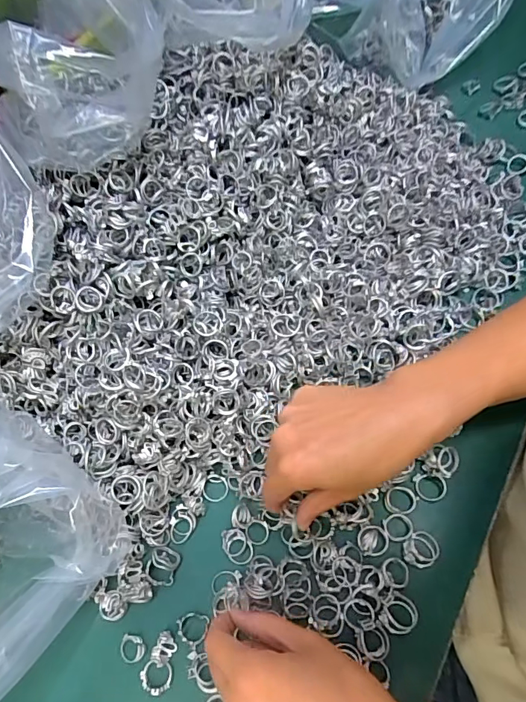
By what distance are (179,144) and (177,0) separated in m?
0.098

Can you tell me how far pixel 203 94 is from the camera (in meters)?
0.474

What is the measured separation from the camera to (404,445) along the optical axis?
0.877 feet

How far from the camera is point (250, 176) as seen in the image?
0.442m

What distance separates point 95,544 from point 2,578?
8.9 centimetres

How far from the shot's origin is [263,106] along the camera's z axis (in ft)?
1.591

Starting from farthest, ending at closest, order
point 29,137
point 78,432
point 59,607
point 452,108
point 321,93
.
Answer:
point 452,108, point 321,93, point 29,137, point 78,432, point 59,607

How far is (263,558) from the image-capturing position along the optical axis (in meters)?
0.319

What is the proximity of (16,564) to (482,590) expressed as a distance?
0.378m

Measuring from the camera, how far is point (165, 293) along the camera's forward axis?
392 mm

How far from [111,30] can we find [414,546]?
47.3cm

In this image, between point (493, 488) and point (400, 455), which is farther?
point (493, 488)

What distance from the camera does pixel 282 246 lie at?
17.22 inches

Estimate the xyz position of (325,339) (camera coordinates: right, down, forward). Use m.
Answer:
(0.050, -0.005, 0.394)

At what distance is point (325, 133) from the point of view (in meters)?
0.487

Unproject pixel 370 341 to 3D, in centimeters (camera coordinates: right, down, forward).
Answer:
(8.7, -0.3, 39.8)

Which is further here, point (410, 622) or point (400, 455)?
point (410, 622)

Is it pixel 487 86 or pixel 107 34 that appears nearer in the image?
pixel 107 34

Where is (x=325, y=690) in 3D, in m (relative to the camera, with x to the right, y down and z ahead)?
(0.031, 0.168, 0.204)

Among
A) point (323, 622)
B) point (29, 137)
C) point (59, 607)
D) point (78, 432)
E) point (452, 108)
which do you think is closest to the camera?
point (59, 607)

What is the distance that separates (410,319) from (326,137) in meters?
0.199

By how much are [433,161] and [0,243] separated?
0.399 meters

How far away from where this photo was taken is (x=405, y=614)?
299 millimetres
